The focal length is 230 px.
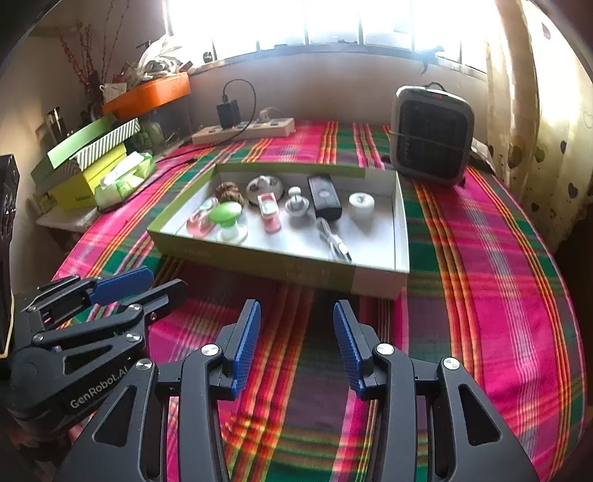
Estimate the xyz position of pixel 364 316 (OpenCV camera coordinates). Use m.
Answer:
(0.052, 0.050, 0.158)

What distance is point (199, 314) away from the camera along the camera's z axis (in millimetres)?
170

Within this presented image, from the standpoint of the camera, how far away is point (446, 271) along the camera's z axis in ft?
0.574

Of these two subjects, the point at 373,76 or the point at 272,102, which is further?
the point at 272,102

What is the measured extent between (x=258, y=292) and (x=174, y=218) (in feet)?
0.456

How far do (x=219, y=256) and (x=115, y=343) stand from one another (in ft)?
0.402

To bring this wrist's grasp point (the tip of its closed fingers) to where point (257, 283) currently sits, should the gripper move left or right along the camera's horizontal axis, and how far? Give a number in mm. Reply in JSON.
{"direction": "left", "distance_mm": 32}

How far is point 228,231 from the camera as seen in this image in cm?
21.7

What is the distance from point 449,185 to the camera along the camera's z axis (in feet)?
0.863

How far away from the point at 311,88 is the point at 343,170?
0.405 m

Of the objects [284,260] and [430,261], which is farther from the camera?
[430,261]

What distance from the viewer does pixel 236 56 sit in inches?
18.01

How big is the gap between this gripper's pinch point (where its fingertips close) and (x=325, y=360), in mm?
44

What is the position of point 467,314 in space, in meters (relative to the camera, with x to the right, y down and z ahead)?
(0.142, 0.054, 0.142)

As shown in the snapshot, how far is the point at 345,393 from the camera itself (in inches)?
4.74

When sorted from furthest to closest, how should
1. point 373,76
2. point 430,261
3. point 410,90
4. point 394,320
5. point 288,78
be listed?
1. point 288,78
2. point 373,76
3. point 410,90
4. point 430,261
5. point 394,320

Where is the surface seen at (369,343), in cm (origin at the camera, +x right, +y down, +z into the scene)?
(3.0, 3.8, 8.2)

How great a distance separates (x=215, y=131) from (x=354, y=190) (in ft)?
1.309

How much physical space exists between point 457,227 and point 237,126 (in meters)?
0.492

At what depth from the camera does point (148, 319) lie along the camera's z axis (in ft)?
0.339

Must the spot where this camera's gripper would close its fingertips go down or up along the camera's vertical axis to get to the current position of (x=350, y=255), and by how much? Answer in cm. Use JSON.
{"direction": "up", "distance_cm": 3.0}

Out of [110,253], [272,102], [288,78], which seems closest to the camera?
[110,253]

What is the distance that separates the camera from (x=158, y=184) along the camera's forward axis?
1.166 ft

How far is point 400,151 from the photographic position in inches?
10.62

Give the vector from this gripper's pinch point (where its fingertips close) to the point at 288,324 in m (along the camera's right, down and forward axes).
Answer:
(-0.006, 0.019, 0.031)

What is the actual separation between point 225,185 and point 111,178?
10.88 inches

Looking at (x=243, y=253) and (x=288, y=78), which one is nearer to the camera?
(x=243, y=253)
